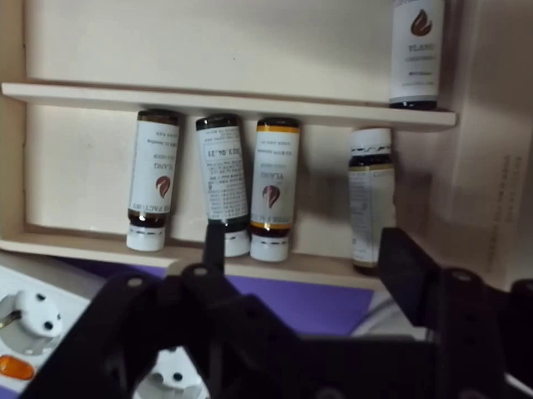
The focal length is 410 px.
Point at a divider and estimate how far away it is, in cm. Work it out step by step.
Location: (229, 105)
Endpoints: (1, 92), (457, 123)
Size in pixels = sqrt((457 - 1)**2 + (123 - 92)**2) = 457 px
Real size ~ 24.2 cm
Distance = focal length * real size / size in pixels = 410 * 24.2 / 457 = 21.7 cm
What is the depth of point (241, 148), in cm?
22.7
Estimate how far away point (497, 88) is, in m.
0.20
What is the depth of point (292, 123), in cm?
22.4
